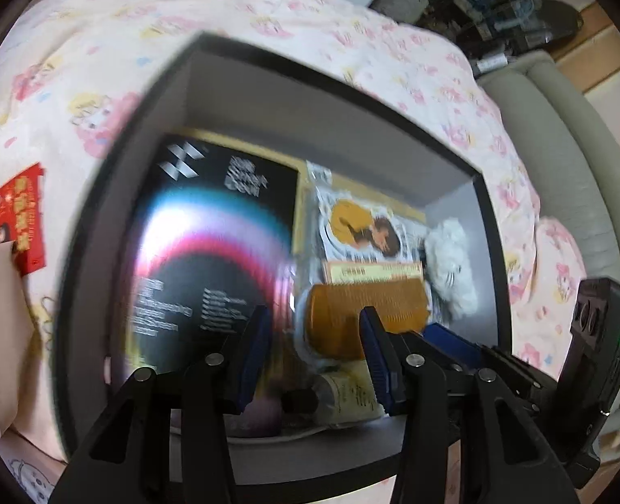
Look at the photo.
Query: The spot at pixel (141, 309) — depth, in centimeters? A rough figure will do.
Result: 11 centimeters
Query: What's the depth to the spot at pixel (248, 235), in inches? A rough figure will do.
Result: 6 inches
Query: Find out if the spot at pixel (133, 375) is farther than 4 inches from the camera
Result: no
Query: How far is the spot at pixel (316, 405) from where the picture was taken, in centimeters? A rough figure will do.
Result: 12 centimeters
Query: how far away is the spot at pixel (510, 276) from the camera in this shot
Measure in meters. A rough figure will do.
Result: 0.34 meters
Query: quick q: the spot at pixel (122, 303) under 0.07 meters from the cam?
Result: no
